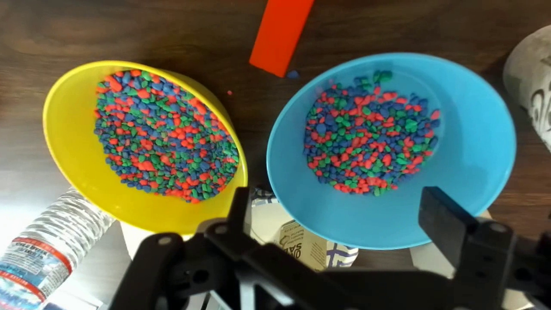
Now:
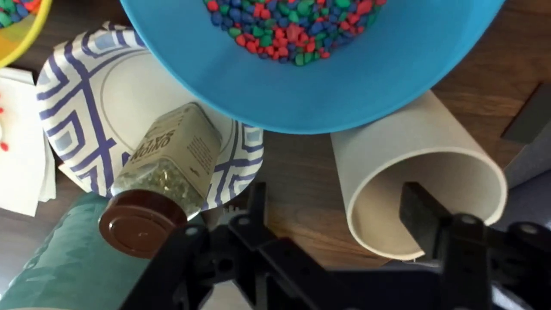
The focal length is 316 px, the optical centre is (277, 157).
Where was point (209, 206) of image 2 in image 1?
hidden
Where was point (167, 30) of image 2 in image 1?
[298, 201]
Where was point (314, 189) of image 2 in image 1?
[398, 259]
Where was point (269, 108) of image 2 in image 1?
[363, 235]
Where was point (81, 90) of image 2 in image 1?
hidden
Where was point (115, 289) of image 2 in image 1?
out of view
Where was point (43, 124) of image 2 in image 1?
hidden
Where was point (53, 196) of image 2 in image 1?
hidden
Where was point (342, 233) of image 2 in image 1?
hidden
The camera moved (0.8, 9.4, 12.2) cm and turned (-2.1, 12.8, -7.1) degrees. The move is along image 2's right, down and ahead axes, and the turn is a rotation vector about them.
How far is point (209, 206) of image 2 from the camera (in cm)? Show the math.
Match in image 1: hidden, so can't triangulate
Estimated depth ≈ 26.2 cm
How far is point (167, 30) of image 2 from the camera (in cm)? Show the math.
Match in image 1: (298, 201)
Lens distortion: small
With the camera's turn undone = (298, 201) rotated by (2.1, -12.8, 7.1) degrees = (222, 188)
Parallax in y = 188 − 30 = 158 px
Pixels from centre = 188 − 157 = 31 px
Depth = (focal length × move down − pixels from centre × move ahead) / parallax = (316 × 9.4 − 31 × 12.2) / 158 = (2970.4 − 378.2) / 158 = 2592.2 / 158 = 16.4 cm
